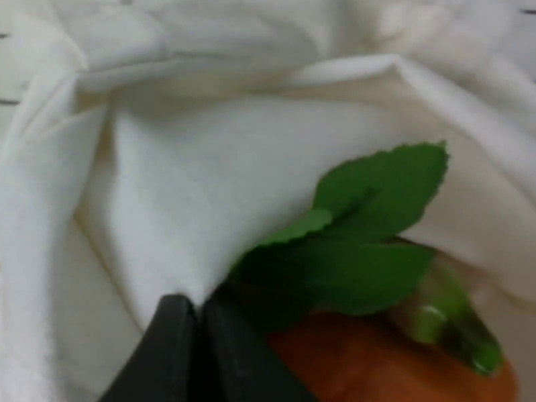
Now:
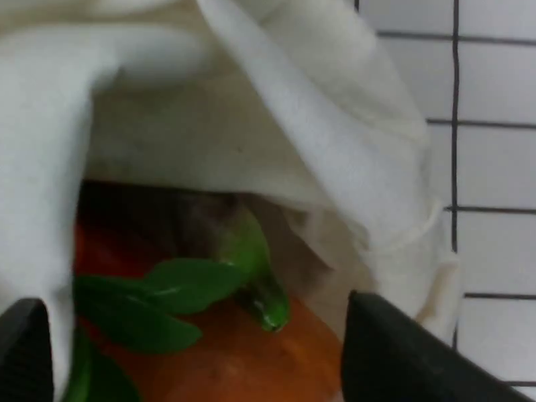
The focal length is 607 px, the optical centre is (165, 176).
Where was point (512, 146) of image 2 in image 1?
out of view
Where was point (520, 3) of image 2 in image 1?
out of view
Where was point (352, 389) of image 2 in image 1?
on the gripper
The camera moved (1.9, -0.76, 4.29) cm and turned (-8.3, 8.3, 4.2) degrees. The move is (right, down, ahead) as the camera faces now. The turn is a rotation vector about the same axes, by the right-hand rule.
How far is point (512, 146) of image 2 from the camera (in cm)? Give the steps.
Match in image 1: out of view, so can't triangulate
Depth ≈ 30.7 cm
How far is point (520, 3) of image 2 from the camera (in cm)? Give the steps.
Match in image 1: out of view, so can't triangulate
Depth ≈ 31.2 cm
